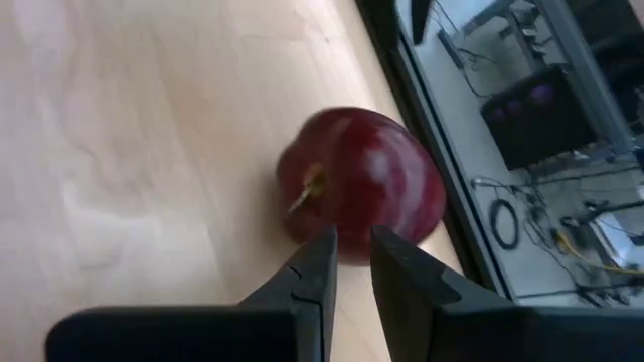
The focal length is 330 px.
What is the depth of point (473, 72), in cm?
225.7
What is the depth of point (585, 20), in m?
2.111
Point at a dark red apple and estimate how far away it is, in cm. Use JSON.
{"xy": [358, 177], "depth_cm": 12.7}
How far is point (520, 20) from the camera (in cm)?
232.6
